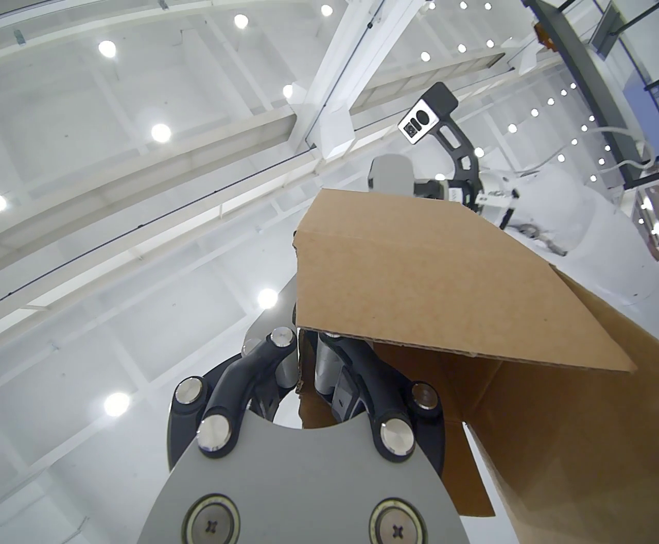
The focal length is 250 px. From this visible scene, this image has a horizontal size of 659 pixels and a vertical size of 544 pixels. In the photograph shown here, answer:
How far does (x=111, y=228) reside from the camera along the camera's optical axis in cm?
309.5

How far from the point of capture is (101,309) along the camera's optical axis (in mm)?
3349

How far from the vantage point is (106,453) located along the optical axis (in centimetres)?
309.1

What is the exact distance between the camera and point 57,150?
2.757 meters

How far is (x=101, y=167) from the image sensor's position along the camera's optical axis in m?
2.875

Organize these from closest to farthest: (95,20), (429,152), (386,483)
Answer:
(386,483) → (95,20) → (429,152)

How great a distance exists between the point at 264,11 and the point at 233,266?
13.007ft

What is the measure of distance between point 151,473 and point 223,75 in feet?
17.980

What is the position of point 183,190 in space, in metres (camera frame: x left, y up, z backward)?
(1.839, 0.948, -3.354)

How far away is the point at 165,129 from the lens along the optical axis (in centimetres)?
315.4

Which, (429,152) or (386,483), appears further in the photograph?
(429,152)

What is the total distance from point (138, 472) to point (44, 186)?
3.818 metres

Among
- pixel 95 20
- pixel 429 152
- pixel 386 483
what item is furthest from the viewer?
pixel 429 152

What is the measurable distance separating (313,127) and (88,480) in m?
5.867

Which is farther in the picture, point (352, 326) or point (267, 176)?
point (267, 176)

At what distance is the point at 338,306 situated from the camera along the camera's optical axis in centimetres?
6.9

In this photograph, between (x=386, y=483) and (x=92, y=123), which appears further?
(x=92, y=123)

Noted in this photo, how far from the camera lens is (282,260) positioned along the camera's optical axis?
11.999 feet

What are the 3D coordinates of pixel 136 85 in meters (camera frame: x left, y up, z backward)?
(2.394, 2.315, -3.123)

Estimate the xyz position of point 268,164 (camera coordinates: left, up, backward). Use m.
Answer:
(0.758, 1.447, -3.754)

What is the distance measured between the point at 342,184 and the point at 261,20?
2.789 m

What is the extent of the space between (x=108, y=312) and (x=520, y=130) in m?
7.877

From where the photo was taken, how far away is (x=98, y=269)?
2889 mm
